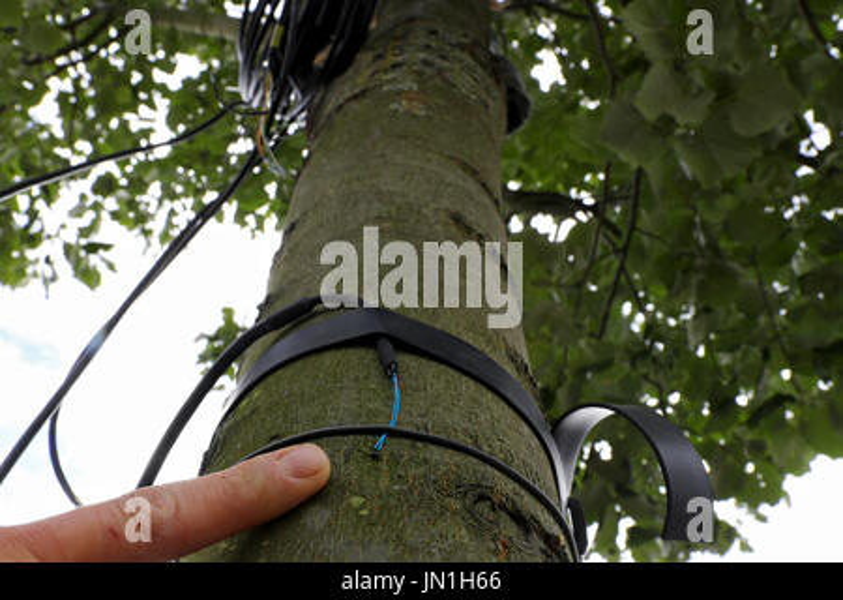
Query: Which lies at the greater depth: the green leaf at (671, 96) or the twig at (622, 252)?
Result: the twig
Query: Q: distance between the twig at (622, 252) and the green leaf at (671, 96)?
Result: 50.3 cm
